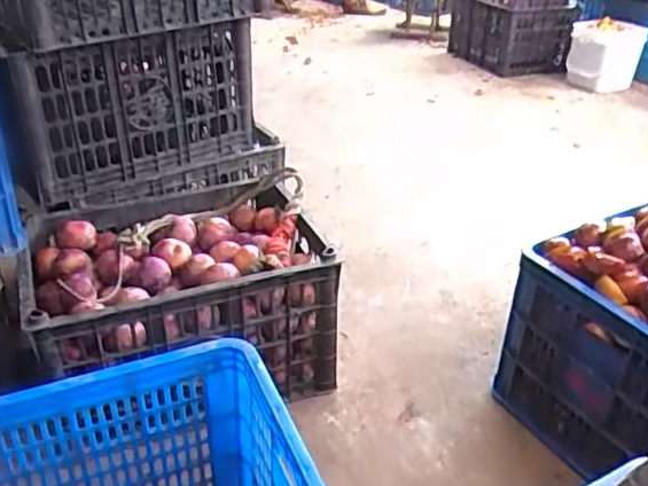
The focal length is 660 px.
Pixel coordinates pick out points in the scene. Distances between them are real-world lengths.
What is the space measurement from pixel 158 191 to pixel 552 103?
5.383 ft

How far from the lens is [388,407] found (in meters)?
1.15

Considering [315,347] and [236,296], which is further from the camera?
[315,347]

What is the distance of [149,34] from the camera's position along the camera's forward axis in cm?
113.8

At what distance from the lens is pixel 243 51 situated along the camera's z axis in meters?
1.22

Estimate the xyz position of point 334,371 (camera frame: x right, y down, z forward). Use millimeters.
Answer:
(18, 233, 1196)

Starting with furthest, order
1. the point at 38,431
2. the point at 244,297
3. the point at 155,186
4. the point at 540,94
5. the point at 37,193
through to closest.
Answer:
1. the point at 540,94
2. the point at 155,186
3. the point at 37,193
4. the point at 244,297
5. the point at 38,431

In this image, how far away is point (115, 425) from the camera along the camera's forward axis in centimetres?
82.7

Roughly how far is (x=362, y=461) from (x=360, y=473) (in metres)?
0.02

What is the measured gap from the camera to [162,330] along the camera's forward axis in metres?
1.02

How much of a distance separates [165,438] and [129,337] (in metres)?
0.17

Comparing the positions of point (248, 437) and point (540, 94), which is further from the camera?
point (540, 94)

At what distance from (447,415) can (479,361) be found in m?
0.11

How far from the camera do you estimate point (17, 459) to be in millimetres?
780

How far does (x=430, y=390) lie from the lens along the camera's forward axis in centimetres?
113.8

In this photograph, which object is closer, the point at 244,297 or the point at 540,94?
the point at 244,297

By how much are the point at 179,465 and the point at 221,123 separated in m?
0.87

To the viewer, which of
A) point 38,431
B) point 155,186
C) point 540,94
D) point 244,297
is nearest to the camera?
point 38,431

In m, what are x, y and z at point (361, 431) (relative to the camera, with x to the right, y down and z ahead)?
(0.065, 0.324, 1.140)

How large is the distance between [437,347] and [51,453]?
656 millimetres

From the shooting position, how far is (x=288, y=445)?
715mm

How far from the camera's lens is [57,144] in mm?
1092

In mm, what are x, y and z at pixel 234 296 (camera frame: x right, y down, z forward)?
(-141, 84, 1033)
